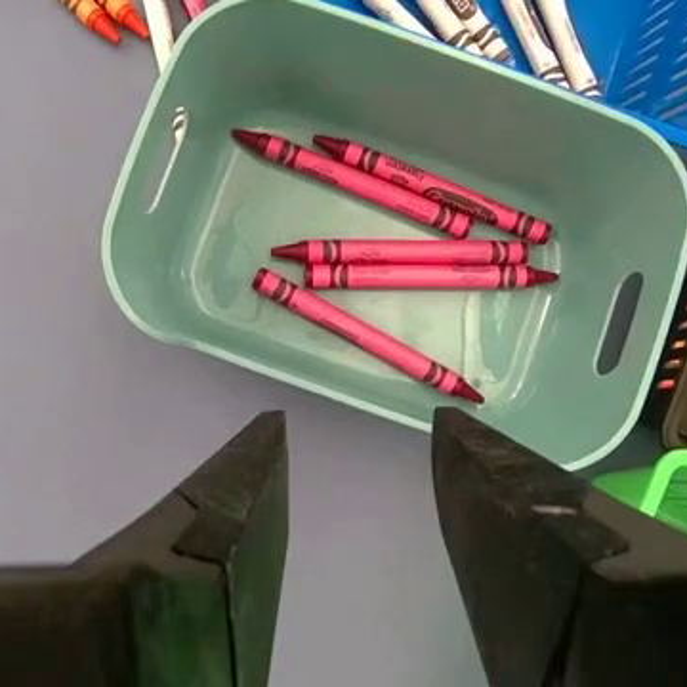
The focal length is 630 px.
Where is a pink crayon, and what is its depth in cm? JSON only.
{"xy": [371, 340], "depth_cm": 21.7}
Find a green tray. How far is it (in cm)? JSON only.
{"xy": [298, 69], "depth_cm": 20.0}
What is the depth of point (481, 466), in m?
0.083
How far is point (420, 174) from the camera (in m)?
0.224
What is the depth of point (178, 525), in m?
0.066
